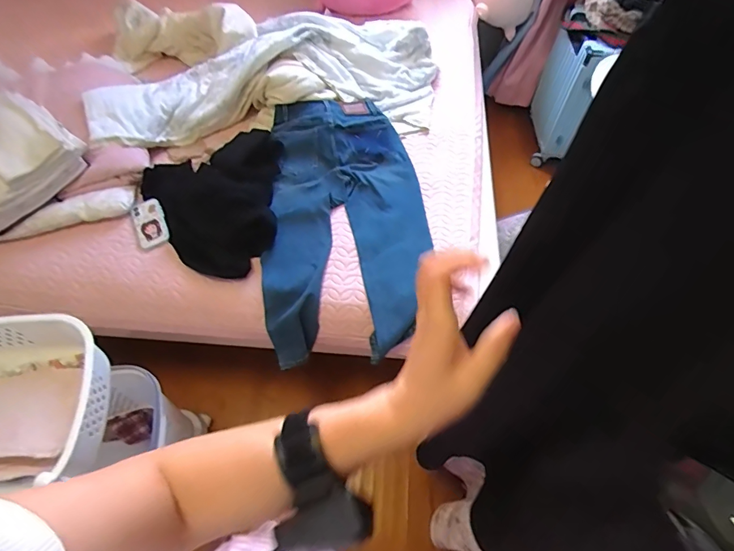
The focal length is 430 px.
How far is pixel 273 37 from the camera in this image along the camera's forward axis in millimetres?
1200

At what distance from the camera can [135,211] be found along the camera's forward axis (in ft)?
3.701

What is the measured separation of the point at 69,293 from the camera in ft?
3.478

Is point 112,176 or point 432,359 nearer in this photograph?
point 432,359

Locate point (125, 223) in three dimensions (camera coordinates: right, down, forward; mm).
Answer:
(-622, -135, 1109)

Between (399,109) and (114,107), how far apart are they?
2.598 feet

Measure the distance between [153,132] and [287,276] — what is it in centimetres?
56.3

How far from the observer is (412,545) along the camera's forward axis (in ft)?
3.716

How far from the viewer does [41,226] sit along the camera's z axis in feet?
3.615

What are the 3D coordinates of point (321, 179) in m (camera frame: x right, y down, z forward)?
(-0.123, -0.260, 1.165)

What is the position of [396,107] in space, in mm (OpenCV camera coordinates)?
(89, -504, 1292)

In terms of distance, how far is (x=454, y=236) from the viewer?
1074 millimetres

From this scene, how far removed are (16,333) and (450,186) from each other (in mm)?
995

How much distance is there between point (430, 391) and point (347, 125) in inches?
41.37

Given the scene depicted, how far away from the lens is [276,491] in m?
0.316

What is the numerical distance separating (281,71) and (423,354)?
1126 millimetres

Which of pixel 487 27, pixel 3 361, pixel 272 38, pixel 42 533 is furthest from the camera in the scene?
pixel 487 27

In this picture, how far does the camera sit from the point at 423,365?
292mm

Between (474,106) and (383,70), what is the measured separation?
0.299 meters

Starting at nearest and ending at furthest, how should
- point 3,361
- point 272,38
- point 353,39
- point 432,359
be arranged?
1. point 432,359
2. point 3,361
3. point 272,38
4. point 353,39

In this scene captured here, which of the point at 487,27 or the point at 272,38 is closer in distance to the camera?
the point at 272,38

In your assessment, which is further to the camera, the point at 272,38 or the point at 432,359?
the point at 272,38

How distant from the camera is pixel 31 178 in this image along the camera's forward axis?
3.240 feet
